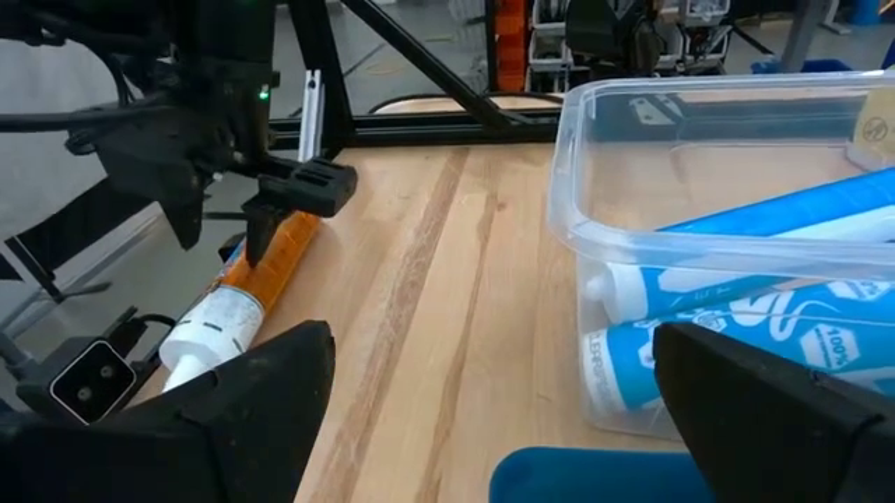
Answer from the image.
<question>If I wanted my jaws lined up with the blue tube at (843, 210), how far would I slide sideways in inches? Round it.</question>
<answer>8 inches right</answer>
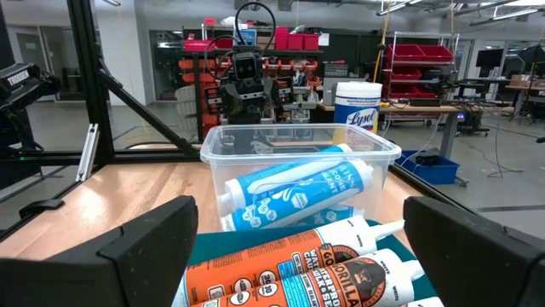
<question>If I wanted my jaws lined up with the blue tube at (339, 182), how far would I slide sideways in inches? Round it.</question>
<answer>3 inches right</answer>
